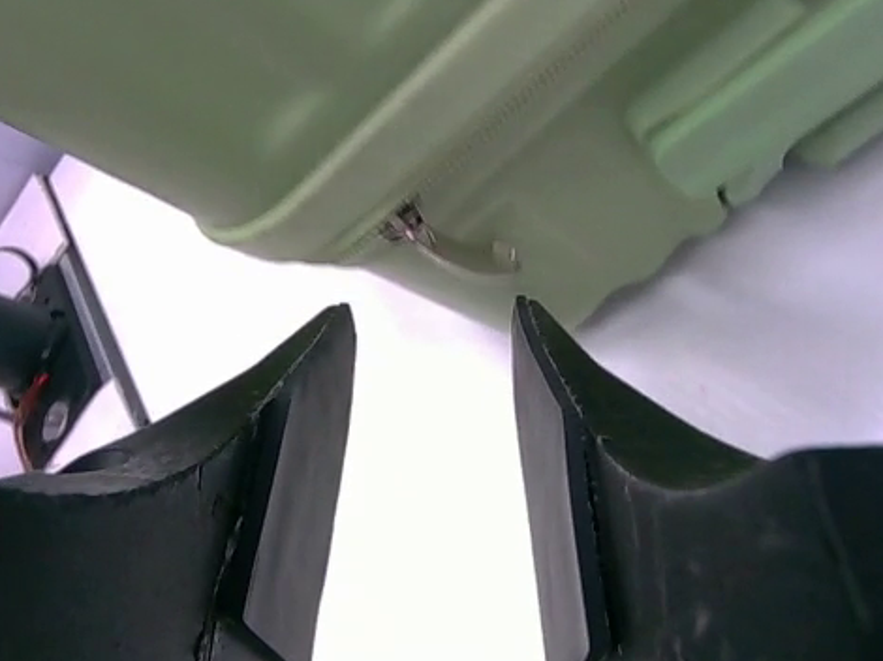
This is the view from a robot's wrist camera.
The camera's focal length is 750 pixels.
How far left or right of the fingertips is the luggage at (474, 32)? Use a full sentence. Laterally, the luggage at (474, 32) lies away from the gripper tips by 8mm right.
Is the luggage at (474, 32) beyond where the jaws end up after a 60mm advance along their pointing direction? (yes/no) no
